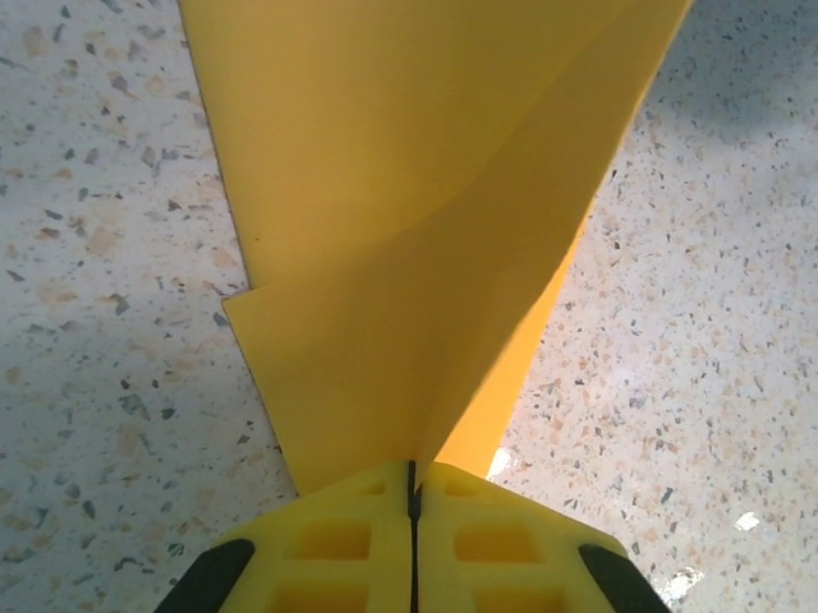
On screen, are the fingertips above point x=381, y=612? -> yes
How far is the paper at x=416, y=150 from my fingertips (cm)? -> roughly 7.0 cm
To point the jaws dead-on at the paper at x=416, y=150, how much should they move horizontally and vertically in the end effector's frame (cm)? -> 0.1 cm left, 5.4 cm up
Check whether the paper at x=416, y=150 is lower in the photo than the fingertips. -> no
